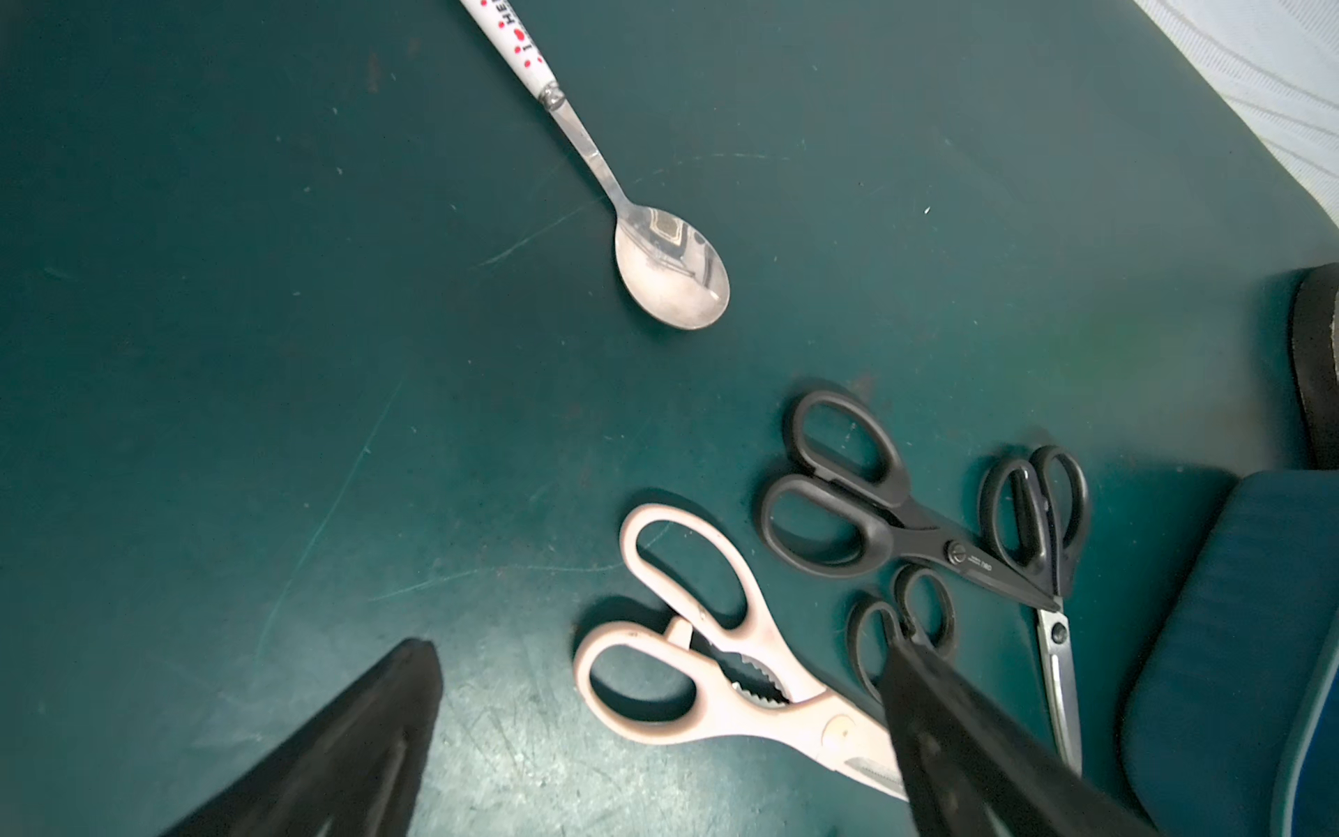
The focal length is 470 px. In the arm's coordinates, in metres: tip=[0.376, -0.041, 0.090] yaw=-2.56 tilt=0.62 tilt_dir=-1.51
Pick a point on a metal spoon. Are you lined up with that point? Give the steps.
Metal spoon: at (671, 268)
Going straight down, the gripper lands at: (590, 568)
Error right in the picture ≈ 0.025 m
Error up in the picture ≈ 0.101 m
Picture right, in the arm's axes = (cos(yaw), sin(yaw)) = (cos(-2.56), sin(-2.56)) = (-0.836, -0.549)
Picture up, in the arm's axes = (-sin(yaw), cos(yaw)) = (0.549, -0.836)
Move = error right × picture right + error up × picture up = 0.025 × (-0.836, -0.549) + 0.101 × (0.549, -0.836) = (0.035, -0.098) m
Target = tip + move = (0.376, -0.041) + (0.035, -0.098) = (0.411, -0.139) m
Distance to move = √(0.035² + (-0.098)²) = 0.104 m
Lined up (within 0.02 m)? 0.104 ≥ 0.02, so no
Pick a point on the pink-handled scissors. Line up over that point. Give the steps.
Pink-handled scissors: at (723, 706)
Going straight down, the gripper lands at: (590, 568)
Error right in the picture ≈ 0.048 m
Error up in the picture ≈ -0.051 m
Picture right, in the arm's axes = (cos(yaw), sin(yaw)) = (cos(-2.56), sin(-2.56)) = (-0.836, -0.549)
Picture up, in the arm's axes = (-sin(yaw), cos(yaw)) = (0.549, -0.836)
Move = error right × picture right + error up × picture up = 0.048 × (-0.836, -0.549) + (-0.051) × (0.549, -0.836) = (-0.068, 0.016) m
Target = tip + move = (0.376, -0.041) + (-0.068, 0.016) = (0.308, -0.025) m
Distance to move = √((-0.068)² + 0.016²) = 0.070 m
Already lined up (within 0.02 m)? 0.070 ≥ 0.02, so no
